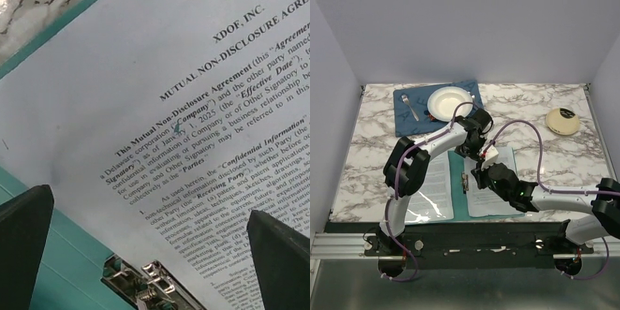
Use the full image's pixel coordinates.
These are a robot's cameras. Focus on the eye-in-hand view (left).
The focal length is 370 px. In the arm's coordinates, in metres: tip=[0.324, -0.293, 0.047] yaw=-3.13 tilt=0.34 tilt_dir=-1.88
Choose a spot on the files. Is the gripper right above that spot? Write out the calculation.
Files: pixel (280, 121)
Where the gripper would land: (141, 185)
Offset right in the image ≈ 0.060 m
Offset up in the image ≈ 0.031 m
Image right, in the arm's axes = (cos(yaw), sin(yaw)) = (cos(-3.13), sin(-3.13)) = (-1.000, -0.012)
Image up, in the arm's axes = (-sin(yaw), cos(yaw)) = (0.012, -1.000)
Move = offset right · image right + offset up · image up = 0.060 · (-1.000, -0.012) + 0.031 · (0.012, -1.000) = (-0.060, -0.032) m
Target = tip + move = (0.324, -0.293) + (-0.060, -0.032) = (0.264, -0.325) m
Distance to move = √((-0.060)² + (-0.032)²) = 0.068 m
Lined up (within 0.02 m)? 0.068 ≥ 0.02, so no
